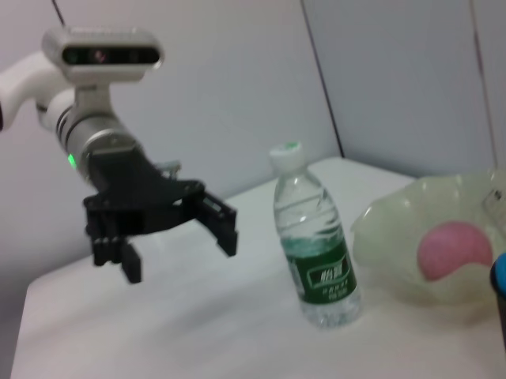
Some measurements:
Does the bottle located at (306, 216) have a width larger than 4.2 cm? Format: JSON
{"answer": true}

